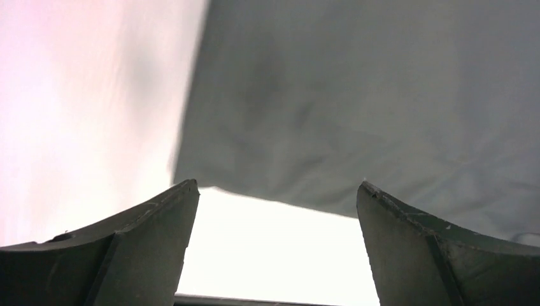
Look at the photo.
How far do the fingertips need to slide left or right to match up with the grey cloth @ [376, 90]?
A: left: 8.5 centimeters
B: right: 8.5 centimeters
B
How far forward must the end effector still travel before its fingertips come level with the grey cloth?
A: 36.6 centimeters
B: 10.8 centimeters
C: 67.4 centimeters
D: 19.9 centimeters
B
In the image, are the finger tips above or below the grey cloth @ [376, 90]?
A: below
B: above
A
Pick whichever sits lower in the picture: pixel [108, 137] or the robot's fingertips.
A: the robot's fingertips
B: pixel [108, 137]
A
